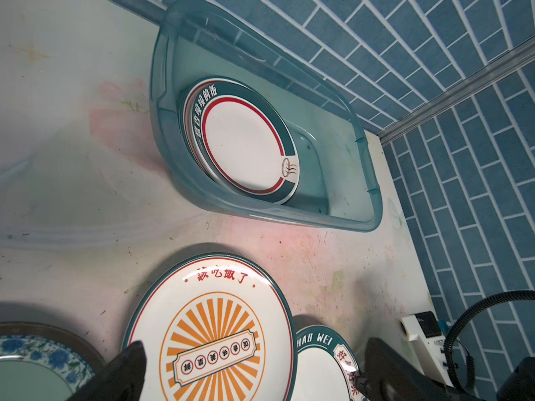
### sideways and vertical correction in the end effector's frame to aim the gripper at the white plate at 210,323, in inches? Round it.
left: 2 in / down: 5 in

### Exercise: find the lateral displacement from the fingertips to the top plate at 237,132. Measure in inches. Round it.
left: 1 in

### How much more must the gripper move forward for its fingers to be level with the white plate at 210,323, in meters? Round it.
0.11 m

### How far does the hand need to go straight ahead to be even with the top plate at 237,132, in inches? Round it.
11 in

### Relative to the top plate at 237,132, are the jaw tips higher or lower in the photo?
lower

